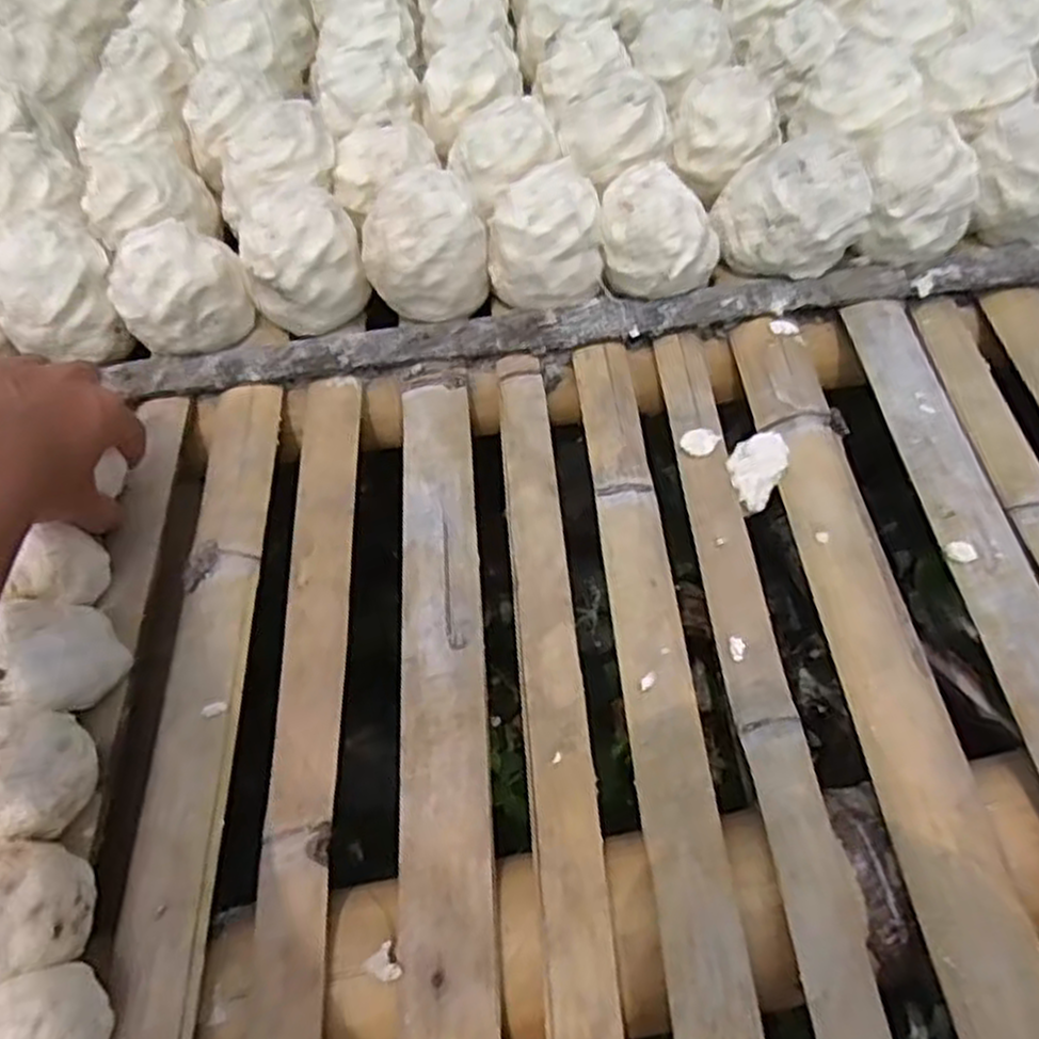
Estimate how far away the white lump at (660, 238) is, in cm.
56.6
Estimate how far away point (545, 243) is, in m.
0.540
